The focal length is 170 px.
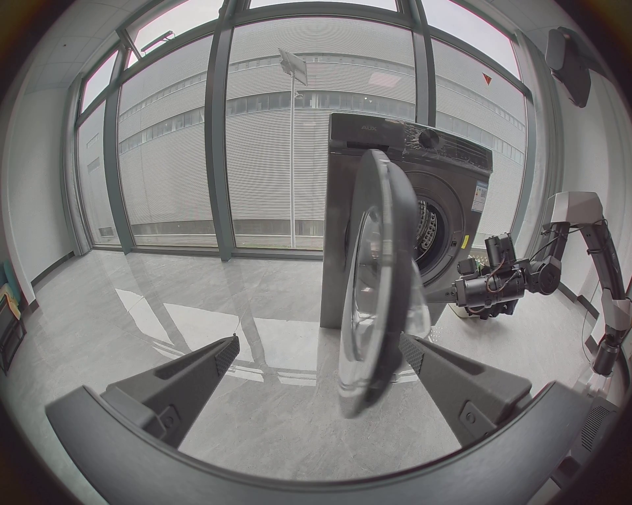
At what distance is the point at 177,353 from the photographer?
1.813ft

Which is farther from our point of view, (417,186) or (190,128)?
(190,128)

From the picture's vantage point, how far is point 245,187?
120.9 cm

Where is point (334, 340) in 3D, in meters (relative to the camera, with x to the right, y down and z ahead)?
(0.083, 0.390, 0.703)

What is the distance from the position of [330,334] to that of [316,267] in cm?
60.0

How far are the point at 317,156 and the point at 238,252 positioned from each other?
0.978 metres

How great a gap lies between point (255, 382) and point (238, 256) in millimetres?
1067

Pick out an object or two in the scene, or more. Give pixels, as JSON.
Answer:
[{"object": "open door", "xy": [375, 282]}]

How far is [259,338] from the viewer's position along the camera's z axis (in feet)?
2.277

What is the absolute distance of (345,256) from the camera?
1.888ft

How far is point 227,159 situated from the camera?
1.113 metres

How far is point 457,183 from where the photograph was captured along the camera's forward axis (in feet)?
1.425

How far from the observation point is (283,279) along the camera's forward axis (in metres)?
1.119

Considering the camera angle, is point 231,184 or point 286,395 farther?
point 231,184

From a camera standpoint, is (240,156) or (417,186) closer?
(417,186)

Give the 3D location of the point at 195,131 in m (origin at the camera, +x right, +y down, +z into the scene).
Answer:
(-0.930, -0.936, 0.979)

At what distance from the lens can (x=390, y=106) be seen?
2.947 ft

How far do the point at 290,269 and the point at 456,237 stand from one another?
101.7 cm
